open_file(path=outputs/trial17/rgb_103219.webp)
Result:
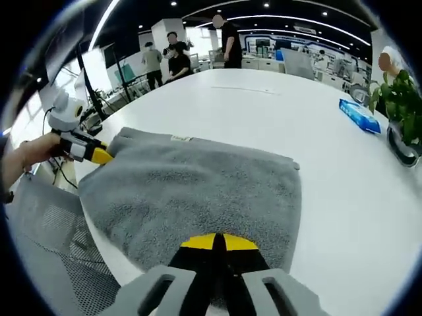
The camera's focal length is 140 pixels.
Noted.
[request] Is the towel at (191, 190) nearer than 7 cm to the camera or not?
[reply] No.
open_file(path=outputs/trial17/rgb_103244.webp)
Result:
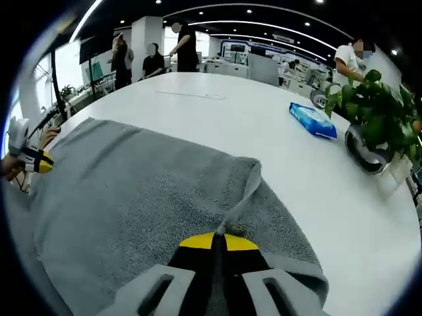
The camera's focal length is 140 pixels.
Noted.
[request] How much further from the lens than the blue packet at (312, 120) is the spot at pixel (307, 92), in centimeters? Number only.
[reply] 143.6
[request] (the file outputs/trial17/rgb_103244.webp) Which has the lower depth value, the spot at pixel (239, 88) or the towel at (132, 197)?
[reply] towel at (132, 197)
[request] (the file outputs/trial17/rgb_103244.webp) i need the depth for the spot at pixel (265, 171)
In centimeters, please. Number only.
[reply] 19.1
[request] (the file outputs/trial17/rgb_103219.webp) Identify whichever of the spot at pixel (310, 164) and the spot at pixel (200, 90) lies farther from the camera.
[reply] spot at pixel (200, 90)
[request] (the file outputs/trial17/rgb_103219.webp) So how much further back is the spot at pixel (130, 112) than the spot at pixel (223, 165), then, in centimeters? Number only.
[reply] 29.6
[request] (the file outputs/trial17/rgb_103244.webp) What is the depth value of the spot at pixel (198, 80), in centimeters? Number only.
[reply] 63.9
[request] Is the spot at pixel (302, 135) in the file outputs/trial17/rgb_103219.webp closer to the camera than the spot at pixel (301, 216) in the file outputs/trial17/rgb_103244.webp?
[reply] No.
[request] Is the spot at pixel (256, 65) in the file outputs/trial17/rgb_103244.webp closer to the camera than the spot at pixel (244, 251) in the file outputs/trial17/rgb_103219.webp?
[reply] No.
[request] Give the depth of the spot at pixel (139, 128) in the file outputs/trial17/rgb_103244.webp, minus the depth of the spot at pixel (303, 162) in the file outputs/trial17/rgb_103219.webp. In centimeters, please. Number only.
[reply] 8.7
